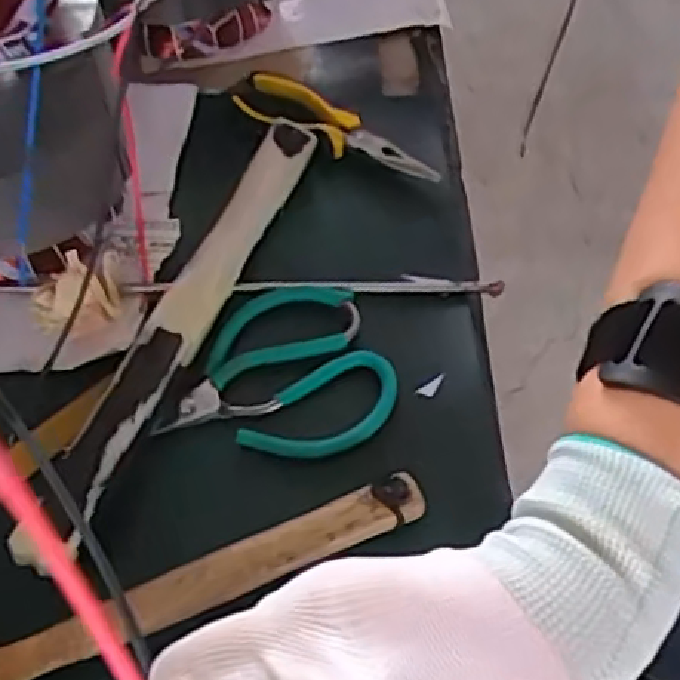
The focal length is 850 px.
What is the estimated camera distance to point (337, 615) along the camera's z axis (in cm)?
20.2

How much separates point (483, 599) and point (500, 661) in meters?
0.016

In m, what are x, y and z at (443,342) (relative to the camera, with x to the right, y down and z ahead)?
(0.063, 0.003, 0.523)

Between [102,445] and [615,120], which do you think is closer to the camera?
[102,445]

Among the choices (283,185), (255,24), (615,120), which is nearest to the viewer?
(283,185)

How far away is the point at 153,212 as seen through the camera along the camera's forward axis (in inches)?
22.62

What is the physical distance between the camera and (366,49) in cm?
69.0

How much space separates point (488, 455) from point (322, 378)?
10.6 cm

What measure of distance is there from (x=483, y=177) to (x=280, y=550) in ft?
4.866

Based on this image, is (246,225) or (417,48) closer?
(246,225)

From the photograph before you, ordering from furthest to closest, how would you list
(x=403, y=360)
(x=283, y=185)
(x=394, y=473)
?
1. (x=283, y=185)
2. (x=403, y=360)
3. (x=394, y=473)

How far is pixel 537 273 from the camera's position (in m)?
1.739

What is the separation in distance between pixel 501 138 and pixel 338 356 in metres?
1.445

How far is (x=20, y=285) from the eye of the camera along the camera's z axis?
0.537 metres

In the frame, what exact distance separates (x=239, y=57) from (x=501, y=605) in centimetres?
56.9

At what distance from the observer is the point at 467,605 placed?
0.672 feet

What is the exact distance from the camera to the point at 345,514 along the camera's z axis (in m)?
0.435

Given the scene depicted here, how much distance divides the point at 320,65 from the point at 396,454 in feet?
1.132

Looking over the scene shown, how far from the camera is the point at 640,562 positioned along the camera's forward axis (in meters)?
0.220

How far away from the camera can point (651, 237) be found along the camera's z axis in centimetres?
26.9

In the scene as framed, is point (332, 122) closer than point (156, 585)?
No

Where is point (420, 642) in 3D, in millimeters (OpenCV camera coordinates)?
(19, 72, 198)

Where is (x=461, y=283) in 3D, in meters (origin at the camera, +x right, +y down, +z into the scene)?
(0.077, -0.035, 0.547)
